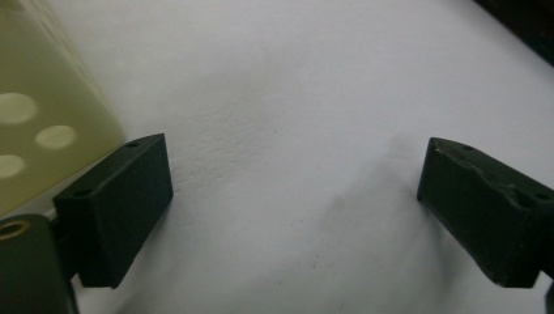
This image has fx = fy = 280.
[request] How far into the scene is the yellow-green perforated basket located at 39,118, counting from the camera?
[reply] about 3.0 inches
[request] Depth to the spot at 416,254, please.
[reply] about 3.7 inches
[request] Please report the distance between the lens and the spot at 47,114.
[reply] about 3.0 inches
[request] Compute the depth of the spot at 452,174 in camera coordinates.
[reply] about 3.0 inches
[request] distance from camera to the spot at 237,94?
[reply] about 4.6 inches
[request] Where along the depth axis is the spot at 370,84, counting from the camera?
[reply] about 4.8 inches
